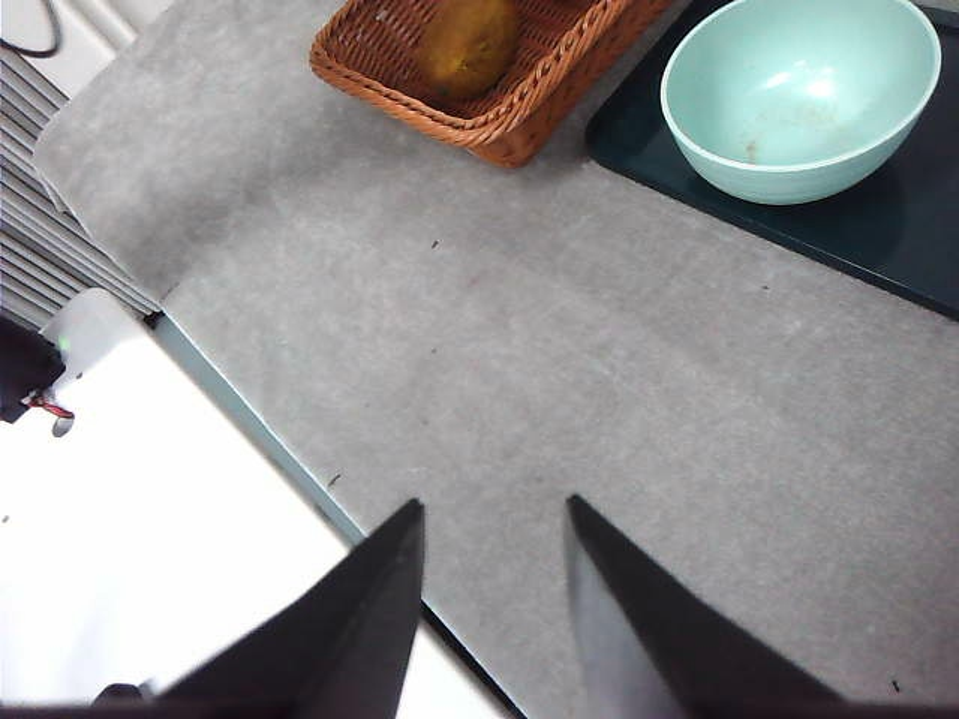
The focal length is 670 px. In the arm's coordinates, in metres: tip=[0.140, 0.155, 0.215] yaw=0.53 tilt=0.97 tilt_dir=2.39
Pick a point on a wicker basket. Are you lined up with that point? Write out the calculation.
Wicker basket: pixel (526, 113)
Spot straight below the gripper: (669, 656)
Offset right in the picture ≈ -0.032 m
Offset up in the picture ≈ 0.266 m
Picture right, in the arm's axes = (cos(yaw), sin(yaw)) = (cos(0.53), sin(0.53)) = (0.863, 0.506)
Picture up, in the arm's axes = (-sin(yaw), cos(yaw)) = (-0.506, 0.863)
Move = offset right · picture right + offset up · picture up = -0.032 · (0.863, 0.506) + 0.266 · (-0.506, 0.863) = (-0.162, 0.213) m
Goal = tip + move = (0.140, 0.155) + (-0.162, 0.213) = (-0.022, 0.368) m
Length of the move = √((-0.162)² + 0.213²) = 0.268 m
Lined up (within 0.02 m)? 0.268 ≥ 0.02, so no
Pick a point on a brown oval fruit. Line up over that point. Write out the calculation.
Brown oval fruit: pixel (468, 44)
Spot straight below the gripper: (669, 656)
Offset right in the picture ≈ -0.068 m
Offset up in the picture ≈ 0.343 m
Picture right, in the arm's axes = (cos(yaw), sin(yaw)) = (cos(0.53), sin(0.53)) = (0.863, 0.506)
Picture up, in the arm's axes = (-sin(yaw), cos(yaw)) = (-0.506, 0.863)
Move = offset right · picture right + offset up · picture up = -0.068 · (0.863, 0.506) + 0.343 · (-0.506, 0.863) = (-0.232, 0.262) m
Goal = tip + move = (0.140, 0.155) + (-0.232, 0.262) = (-0.092, 0.417) m
Length of the move = √((-0.232)² + 0.262²) = 0.350 m
Lined up to begin with (within 0.02 m)? 0.350 ≥ 0.02, so no
